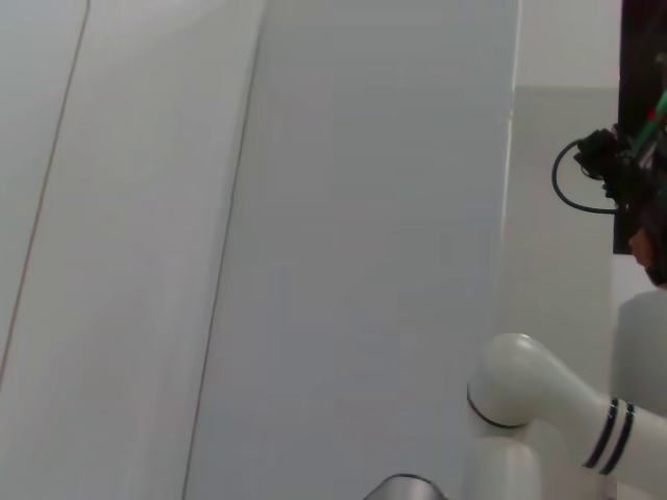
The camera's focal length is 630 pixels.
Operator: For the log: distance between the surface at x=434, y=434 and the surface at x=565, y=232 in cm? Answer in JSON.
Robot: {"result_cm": 124.9}
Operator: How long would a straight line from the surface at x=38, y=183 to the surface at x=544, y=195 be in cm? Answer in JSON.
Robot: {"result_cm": 164.6}
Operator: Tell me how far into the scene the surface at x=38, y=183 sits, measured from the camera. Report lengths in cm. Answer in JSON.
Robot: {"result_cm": 55.5}
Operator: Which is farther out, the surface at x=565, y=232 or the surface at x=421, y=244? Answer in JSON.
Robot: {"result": "surface at x=565, y=232"}
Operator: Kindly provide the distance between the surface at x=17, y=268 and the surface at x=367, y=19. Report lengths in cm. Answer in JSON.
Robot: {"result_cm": 66.0}
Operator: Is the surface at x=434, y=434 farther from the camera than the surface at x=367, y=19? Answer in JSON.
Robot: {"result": false}
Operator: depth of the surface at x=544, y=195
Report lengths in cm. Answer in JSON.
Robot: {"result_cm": 192.4}
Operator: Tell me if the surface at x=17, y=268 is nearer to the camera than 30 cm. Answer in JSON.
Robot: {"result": false}
